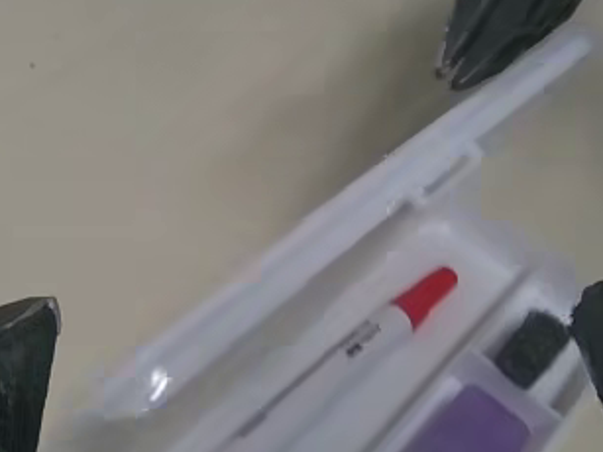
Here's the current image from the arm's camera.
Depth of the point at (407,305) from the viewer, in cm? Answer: approximately 27.1 cm
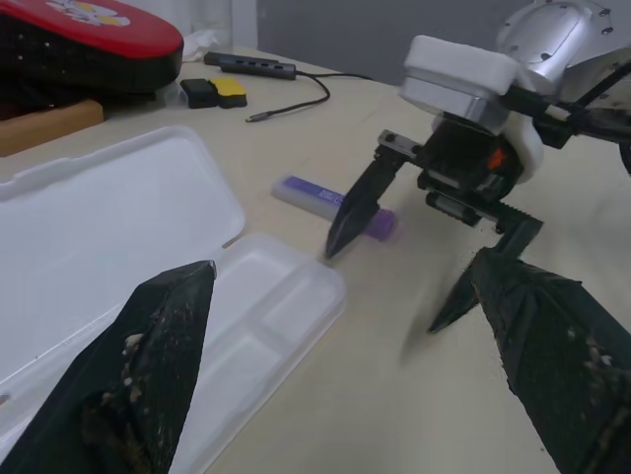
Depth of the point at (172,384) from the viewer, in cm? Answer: approximately 7.1 cm
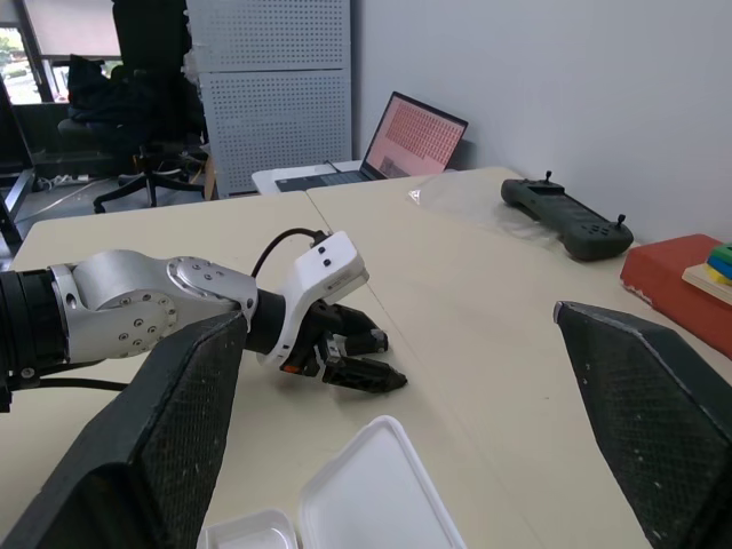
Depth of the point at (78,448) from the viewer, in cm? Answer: approximately 5.8 cm
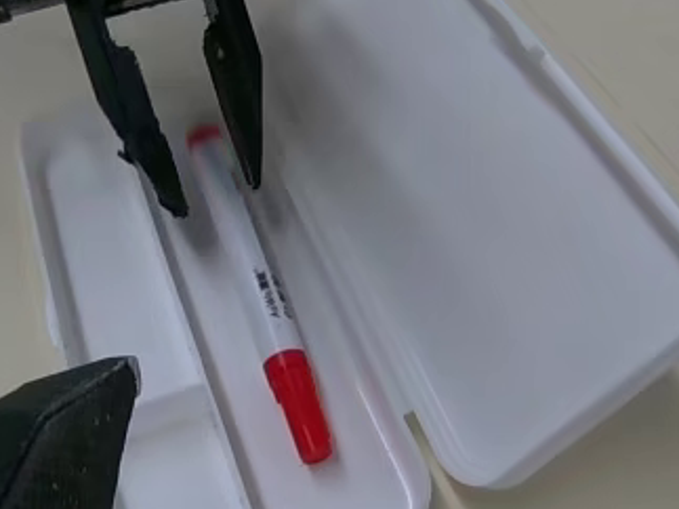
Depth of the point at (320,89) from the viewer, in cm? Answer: approximately 29.5 cm
